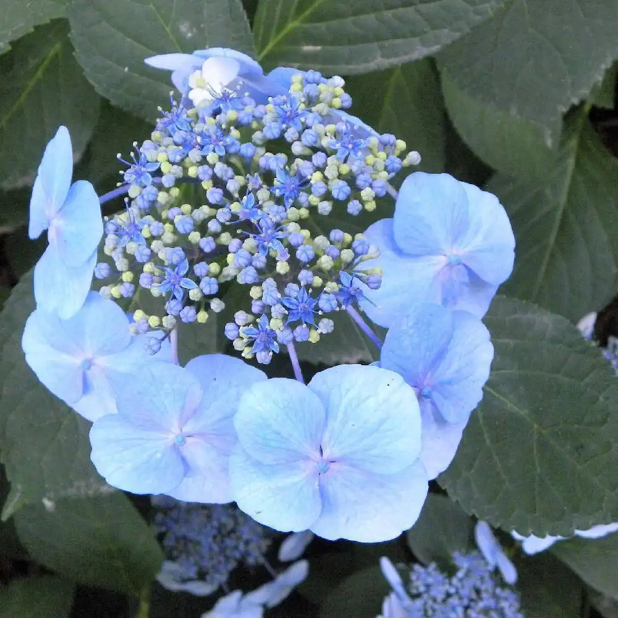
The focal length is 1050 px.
- Tell me the width of the lacecap hydrangea bloom at column 288, row 295 in the real world. A rough figure will do.
- 10 cm
- Work out how far the blue petal at column 370, row 503 is from the open blue star-shaped floret at column 262, row 339. A rough figure will do.
- 4 cm
